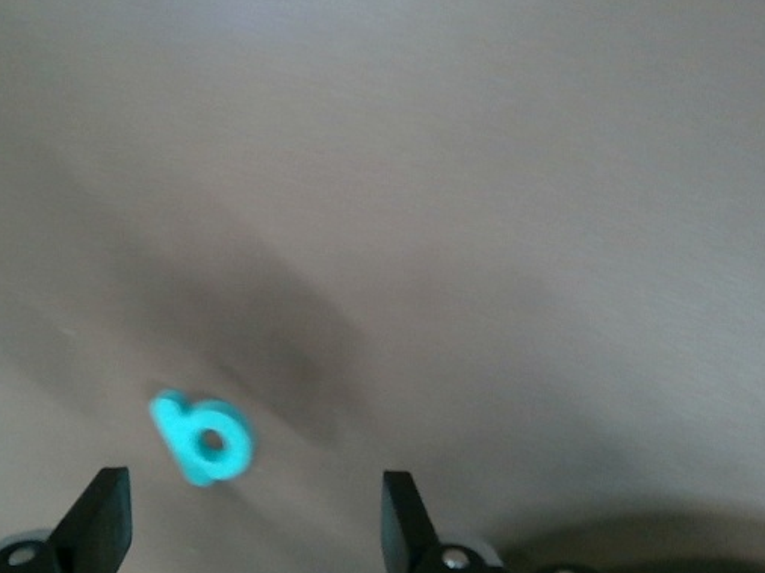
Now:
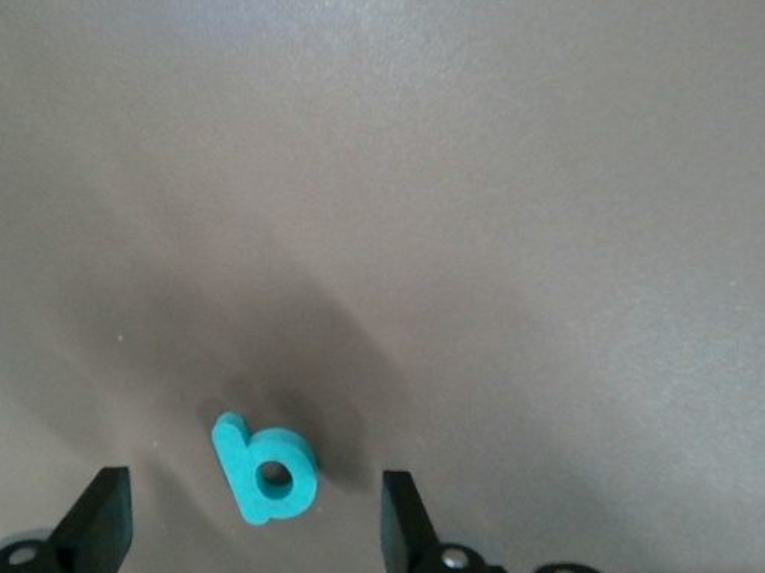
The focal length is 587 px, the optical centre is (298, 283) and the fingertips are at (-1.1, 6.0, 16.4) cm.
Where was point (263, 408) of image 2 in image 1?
[206, 382]
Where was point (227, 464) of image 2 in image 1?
[166, 434]
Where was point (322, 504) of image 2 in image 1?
[262, 464]
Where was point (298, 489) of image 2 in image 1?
[236, 452]
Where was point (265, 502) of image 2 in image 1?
[205, 465]
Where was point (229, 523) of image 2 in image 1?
[172, 484]
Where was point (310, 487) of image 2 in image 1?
[248, 451]
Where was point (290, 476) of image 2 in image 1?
[227, 441]
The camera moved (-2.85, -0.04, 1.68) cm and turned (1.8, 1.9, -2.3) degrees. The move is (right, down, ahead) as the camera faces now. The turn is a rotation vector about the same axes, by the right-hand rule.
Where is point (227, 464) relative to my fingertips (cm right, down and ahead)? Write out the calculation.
Same point in image 1: (166, 434)
Lens distortion: small
Corrected for the turn = (166, 434) rotated by (-1.8, -1.9, 2.3) degrees = (138, 449)
Parallax in x = 138 - 227 = -89 px
Pixels from centre = 138 - 298 = -160 px
Depth = (focal length · move right - pixels from centre · move ahead) / parallax = (587 · (-2.85) - (-160) · 1.68) / (-89) = (-1672.95 - (-268.8)) / (-89) = -1404.15 / (-89) = 15.8 cm
Right of the camera = (x - centre x) · depth / focal length = (227 - 298) · 15.8 / 587 = -1.9 cm
Down from the camera = (y - centre y) · depth / focal length = (464 - 283) · 15.8 / 587 = 4.9 cm
Offset = (right, down, depth) - fingertips = (-1.9, 4.9, 15.8) - (-1.1, 6.0, 16.4) = (-0.8, -1.1, -0.6) cm
Between the fingers? maybe
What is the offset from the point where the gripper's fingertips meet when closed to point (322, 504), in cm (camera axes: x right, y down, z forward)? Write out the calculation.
Same point in image 1: (262, 464)
Lens distortion: small
Corrected for the turn = (262, 464) rotated by (-1.8, -1.9, 2.3) degrees = (234, 483)
Parallax in x = 234 - 322 = -88 px
Pixels from centre = 234 - 298 = -64 px
Depth = (focal length · move right - pixels from centre · move ahead) / parallax = (587 · (-2.85) - (-64) · 1.68) / (-88) = (-1672.95 - (-107.52)) / (-88) = -1565.43 / (-88) = 17.8 cm
Right of the camera = (x - centre x) · depth / focal length = (322 - 298) · 17.8 / 587 = 0.7 cm
Down from the camera = (y - centre y) · depth / focal length = (504 - 283) · 17.8 / 587 = 6.7 cm
Offset = (right, down, depth) - fingertips = (0.7, 6.7, 17.8) - (-1.1, 6.0, 16.4) = (1.8, 0.7, 1.4) cm
Between the fingers? maybe
